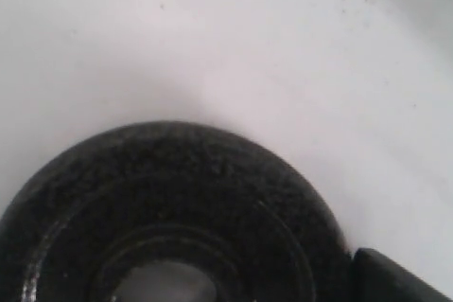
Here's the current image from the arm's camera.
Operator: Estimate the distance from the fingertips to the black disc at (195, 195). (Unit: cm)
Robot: 3.5 cm
